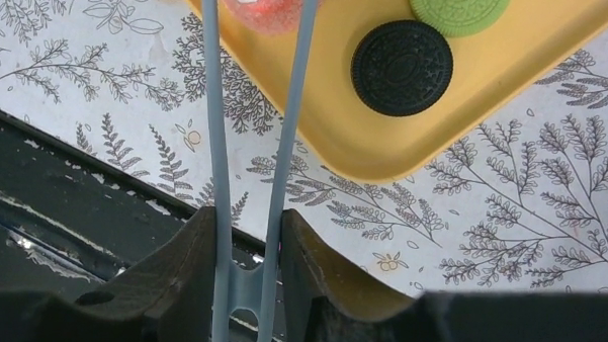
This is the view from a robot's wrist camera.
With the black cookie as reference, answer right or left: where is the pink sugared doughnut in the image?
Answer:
Left
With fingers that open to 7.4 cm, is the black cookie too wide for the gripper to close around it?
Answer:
No
